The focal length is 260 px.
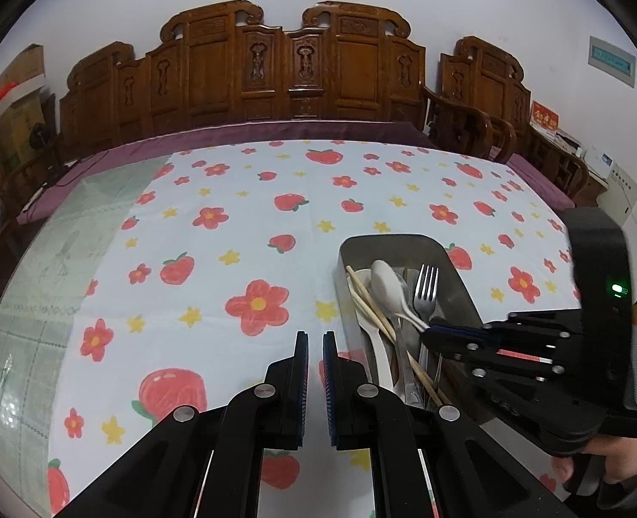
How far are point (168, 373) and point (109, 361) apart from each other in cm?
8.4

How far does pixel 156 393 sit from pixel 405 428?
9.39 inches

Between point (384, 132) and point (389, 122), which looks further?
point (389, 122)

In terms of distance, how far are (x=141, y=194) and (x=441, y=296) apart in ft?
1.823

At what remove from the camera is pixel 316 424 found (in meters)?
0.190

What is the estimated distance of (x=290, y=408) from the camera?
0.073 metres

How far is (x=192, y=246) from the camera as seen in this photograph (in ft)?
1.091

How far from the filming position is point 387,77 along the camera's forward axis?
1.031 meters

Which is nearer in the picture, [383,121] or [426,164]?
[426,164]

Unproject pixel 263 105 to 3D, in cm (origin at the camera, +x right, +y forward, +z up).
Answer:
(-25.6, 106.6, 72.6)

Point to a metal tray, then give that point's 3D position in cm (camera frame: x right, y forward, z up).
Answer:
[450,289], at (14.4, 26.0, -3.1)

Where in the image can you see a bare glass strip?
(39, 262)

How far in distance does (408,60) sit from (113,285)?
1447 millimetres

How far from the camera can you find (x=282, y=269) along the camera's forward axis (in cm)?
31.0

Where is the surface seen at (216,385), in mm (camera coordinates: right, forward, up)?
(-94, 207, -115)

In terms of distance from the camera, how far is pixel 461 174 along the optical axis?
1.803 feet

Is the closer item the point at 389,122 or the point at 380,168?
the point at 380,168

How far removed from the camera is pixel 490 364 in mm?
122

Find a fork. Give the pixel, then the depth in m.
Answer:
[426, 283], 0.280 m

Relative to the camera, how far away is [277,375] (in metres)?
0.089
